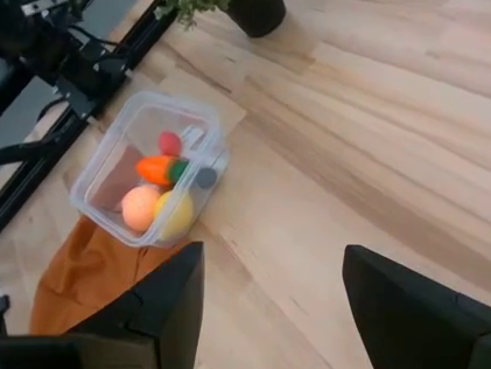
The straight-line distance between the gripper tips and the orange carrot at (156, 171) is 36.6 centimeters.
Counting only the direction the gripper points, the yellow lemon at (179, 213) is ahead of the jaw tips by 27.6 centimeters.
The distance separating the peach-orange ball at (140, 208) from the fingertips is 34.5 centimeters.
Relative to the gripper, the yellow lemon at (179, 213) is on the left.
